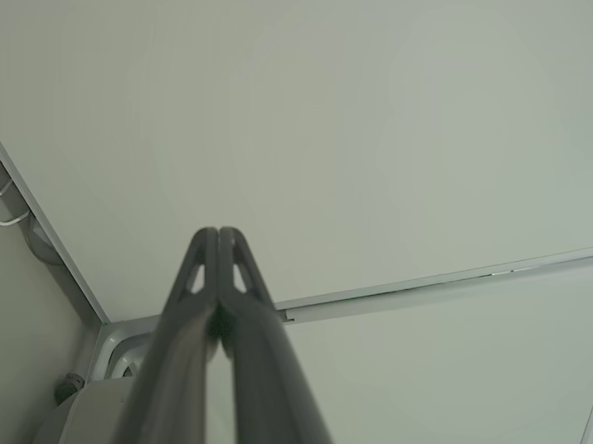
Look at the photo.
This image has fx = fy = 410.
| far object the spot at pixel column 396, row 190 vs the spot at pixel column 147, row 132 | the spot at pixel column 396, row 190 |
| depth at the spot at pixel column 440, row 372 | 108 centimetres |
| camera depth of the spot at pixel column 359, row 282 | 90 centimetres |
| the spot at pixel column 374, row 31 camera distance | 62 centimetres |
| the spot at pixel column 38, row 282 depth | 77 centimetres |
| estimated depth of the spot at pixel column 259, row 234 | 80 centimetres |
